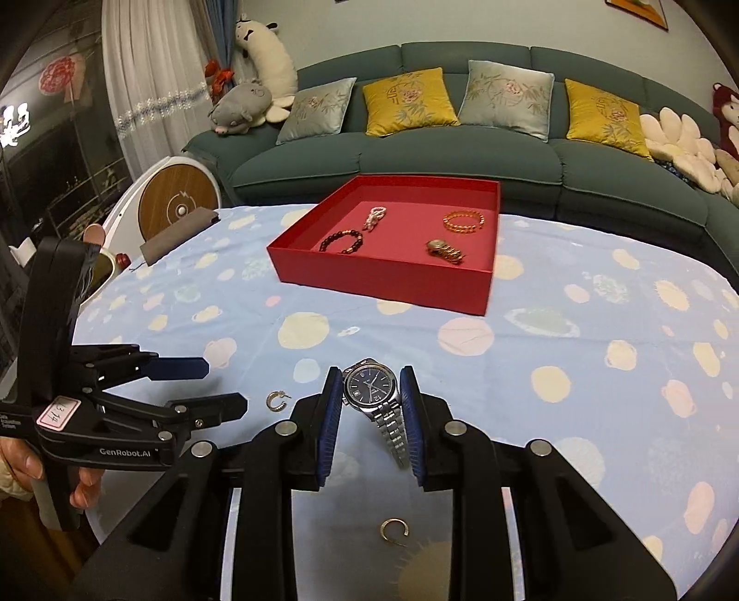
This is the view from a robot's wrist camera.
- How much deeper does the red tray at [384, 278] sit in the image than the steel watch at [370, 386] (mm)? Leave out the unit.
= 138
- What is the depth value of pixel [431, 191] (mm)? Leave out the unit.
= 418
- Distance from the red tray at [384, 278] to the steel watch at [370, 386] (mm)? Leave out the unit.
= 151
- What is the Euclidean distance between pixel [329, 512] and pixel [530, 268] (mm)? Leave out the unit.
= 301
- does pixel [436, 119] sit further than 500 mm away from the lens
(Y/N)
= Y
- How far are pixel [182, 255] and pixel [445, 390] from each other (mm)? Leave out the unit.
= 527
